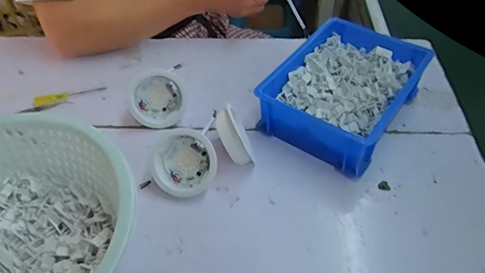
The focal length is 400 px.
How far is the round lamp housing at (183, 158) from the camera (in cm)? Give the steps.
Endpoints: (183, 128), (183, 197)
Physical size ≈ 7.6 cm
Apparent size = 197 − 128 = 69 px
Depth = focal length × physical size ÷ apparent size = 400 × 7.6 ÷ 69 = 44.1 cm
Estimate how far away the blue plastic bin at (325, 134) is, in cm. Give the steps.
Endpoints: (368, 29), (303, 151)
Physical size ≈ 17.4 cm
Apparent size = √((368 − 303)² + (151 − 29)²) = 138 px
Depth = focal length × physical size ÷ apparent size = 400 × 17.4 ÷ 138 = 50.4 cm
